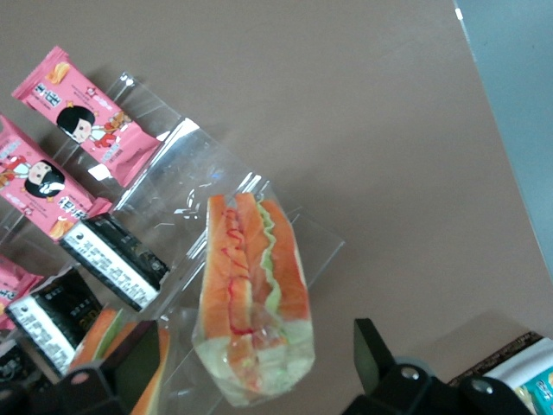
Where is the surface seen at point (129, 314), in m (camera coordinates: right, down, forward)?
(-0.109, 0.077, 0.239)

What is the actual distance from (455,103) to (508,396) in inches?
15.74

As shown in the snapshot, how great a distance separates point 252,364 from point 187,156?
10.62 inches

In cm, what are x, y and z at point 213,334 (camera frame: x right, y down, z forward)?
(-2.8, 5.3, 14.1)

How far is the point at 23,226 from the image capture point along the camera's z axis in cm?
34.6

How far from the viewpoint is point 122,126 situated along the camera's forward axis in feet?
0.959

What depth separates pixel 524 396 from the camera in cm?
40.3

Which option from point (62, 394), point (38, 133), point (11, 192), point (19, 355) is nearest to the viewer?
point (62, 394)

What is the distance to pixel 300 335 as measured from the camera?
14.1cm

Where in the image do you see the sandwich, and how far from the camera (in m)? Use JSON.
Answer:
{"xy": [253, 298], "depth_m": 0.149}

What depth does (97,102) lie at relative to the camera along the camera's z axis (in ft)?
0.942

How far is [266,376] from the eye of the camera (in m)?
0.152

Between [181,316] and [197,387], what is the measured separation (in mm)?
69

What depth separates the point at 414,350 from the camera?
433 millimetres

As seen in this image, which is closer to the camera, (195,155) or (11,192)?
(11,192)

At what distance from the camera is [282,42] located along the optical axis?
0.370 metres

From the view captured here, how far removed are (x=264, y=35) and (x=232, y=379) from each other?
0.346 metres

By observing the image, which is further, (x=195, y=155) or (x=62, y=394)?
(x=195, y=155)
